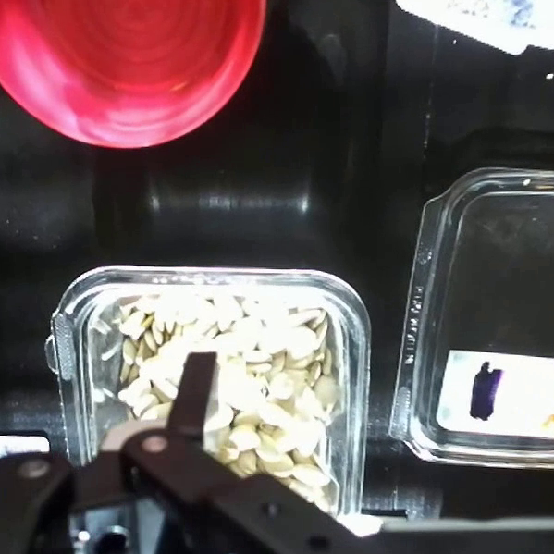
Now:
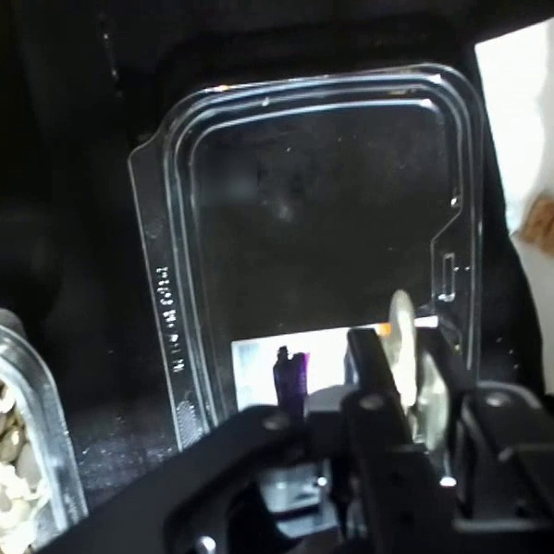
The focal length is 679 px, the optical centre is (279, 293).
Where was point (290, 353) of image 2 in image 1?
[491, 368]
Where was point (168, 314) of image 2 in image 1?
[413, 321]
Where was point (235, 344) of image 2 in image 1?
[452, 352]
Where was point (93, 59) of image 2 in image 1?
[417, 132]
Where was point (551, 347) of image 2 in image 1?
out of view
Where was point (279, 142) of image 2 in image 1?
[529, 213]
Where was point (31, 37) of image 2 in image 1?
[380, 110]
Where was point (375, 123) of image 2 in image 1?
out of view
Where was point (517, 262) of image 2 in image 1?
out of view
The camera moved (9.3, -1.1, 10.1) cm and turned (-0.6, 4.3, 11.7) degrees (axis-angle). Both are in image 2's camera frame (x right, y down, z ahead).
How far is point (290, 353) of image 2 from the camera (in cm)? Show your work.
Match in image 1: (491, 368)
Lens distortion: small
Corrected for the turn = (491, 368) rotated by (0.6, -4.3, -11.7) degrees = (446, 321)
Shift in x = 446 - 290 = 156 px
Pixels from centre = 446 - 279 = 167 px
Depth = (focal length * move right - pixels from centre * move ahead) / shift = (679 * 9.3 - 167 * 10.1) / 156 = (6314.7 - 1686.7) / 156 = 4628 / 156 = 29.7 cm
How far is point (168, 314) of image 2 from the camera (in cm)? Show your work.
Match in image 1: (413, 321)
Lens distortion: small
Corrected for the turn = (413, 321) rotated by (0.6, -4.3, -11.7) degrees = (363, 291)
Shift in x = 363 - 168 = 195 px
Pixels from centre = 363 - 279 = 84 px
Depth = (focal length * move right - pixels from centre * move ahead) / shift = (679 * 9.3 - 84 * 10.1) / 195 = (6314.7 - 848.4) / 195 = 5466.3 / 195 = 28.0 cm
